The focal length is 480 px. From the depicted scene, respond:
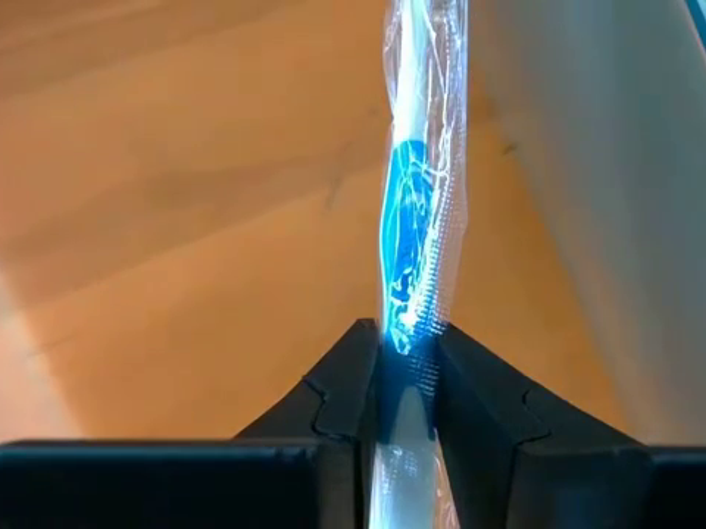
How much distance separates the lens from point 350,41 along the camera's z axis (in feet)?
0.525

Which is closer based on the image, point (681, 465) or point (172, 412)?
point (681, 465)

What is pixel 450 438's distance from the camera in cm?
8.4

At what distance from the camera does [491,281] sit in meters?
0.166

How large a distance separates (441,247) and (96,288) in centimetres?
10.0

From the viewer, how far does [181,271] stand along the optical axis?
14.2 cm

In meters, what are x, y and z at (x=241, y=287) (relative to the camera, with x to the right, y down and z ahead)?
(-0.034, 0.007, 0.146)

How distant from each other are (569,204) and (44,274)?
0.561 feet

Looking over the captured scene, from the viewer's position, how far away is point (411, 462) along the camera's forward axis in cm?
8.9

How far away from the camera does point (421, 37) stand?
10.7 cm

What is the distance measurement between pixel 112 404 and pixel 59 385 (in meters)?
0.015

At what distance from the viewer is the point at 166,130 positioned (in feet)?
0.474

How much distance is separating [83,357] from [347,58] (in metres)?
0.123

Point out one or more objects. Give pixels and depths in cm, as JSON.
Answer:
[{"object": "blue toothbrush", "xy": [411, 221], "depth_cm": 9.8}]

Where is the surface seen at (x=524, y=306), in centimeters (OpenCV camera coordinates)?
(6.1, 1.5, 16.8)

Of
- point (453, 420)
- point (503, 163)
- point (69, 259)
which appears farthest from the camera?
point (503, 163)

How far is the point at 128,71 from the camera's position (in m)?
0.143

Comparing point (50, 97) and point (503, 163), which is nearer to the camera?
point (50, 97)
